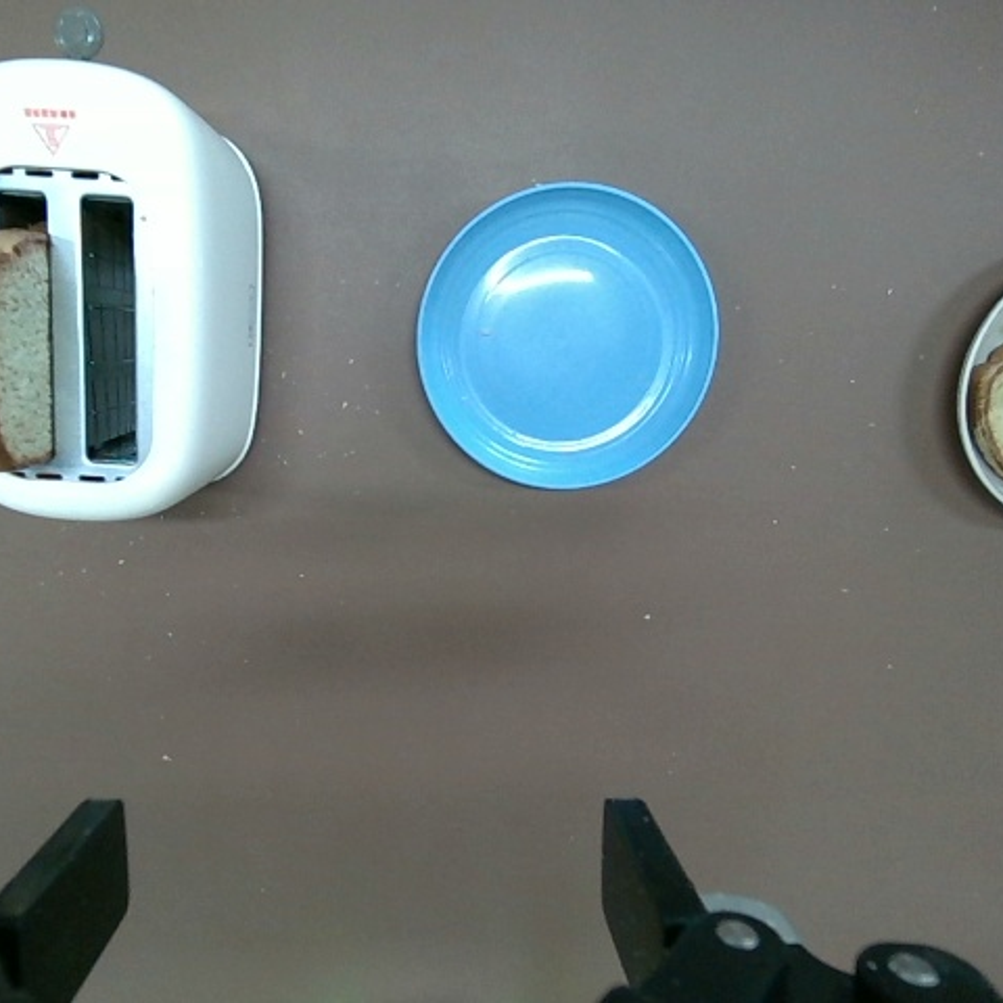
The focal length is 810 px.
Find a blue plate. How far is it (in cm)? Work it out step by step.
Position in the image: (569, 335)
Edges: (568, 182), (568, 487)
Span in pixels = 487 - 182 = 305 px
Actual span ≈ 19.7 cm
Distance = focal length · actual span / span in pixels = 810 · 19.7 / 305 = 52.3 cm
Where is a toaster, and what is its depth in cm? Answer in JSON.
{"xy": [203, 293], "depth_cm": 40.4}
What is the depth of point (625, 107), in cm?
52.3
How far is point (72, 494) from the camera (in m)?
0.411
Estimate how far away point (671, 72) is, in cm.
51.9
